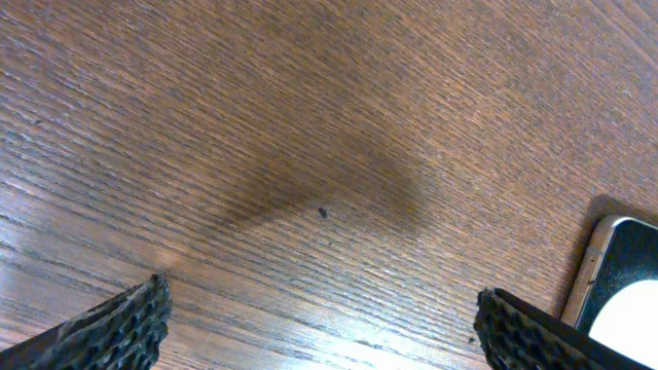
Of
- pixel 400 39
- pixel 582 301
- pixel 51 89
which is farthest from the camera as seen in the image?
pixel 582 301

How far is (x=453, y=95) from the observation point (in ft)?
0.379

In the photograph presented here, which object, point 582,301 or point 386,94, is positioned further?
point 582,301

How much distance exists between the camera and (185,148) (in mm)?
97

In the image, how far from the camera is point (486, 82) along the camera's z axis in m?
0.118

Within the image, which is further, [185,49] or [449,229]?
[449,229]

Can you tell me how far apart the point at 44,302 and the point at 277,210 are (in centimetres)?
6.9

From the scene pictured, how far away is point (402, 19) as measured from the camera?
0.109 meters

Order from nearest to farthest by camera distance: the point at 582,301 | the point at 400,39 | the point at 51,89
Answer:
the point at 51,89, the point at 400,39, the point at 582,301

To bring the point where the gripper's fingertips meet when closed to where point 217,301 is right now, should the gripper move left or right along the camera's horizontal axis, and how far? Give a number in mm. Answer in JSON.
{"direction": "left", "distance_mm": 34}

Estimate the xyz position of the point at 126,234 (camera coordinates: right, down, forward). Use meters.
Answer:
(-0.058, 0.014, 0.095)

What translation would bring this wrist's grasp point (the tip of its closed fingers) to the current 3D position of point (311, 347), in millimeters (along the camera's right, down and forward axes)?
(-5, 21, 16)

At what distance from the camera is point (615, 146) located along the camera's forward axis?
5.30 inches

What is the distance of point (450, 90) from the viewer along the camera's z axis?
0.377 feet

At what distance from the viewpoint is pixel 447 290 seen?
0.122 metres

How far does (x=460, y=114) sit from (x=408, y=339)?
8.2 centimetres

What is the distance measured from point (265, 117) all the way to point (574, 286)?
0.450 ft

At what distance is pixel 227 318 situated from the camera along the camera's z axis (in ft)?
0.342

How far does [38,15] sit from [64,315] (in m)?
0.081

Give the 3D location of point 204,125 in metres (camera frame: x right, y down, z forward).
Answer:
(-0.037, -0.018, 0.098)

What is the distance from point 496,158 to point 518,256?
0.130 feet

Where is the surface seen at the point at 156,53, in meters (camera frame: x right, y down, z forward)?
(-0.048, -0.037, 0.093)

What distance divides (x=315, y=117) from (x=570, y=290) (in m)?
0.126

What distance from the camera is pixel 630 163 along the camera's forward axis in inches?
5.42

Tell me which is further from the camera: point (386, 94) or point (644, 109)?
point (644, 109)

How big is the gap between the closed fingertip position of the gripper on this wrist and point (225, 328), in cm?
3.5

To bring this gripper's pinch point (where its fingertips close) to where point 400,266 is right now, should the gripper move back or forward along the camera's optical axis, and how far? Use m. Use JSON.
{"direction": "forward", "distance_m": 0.021}
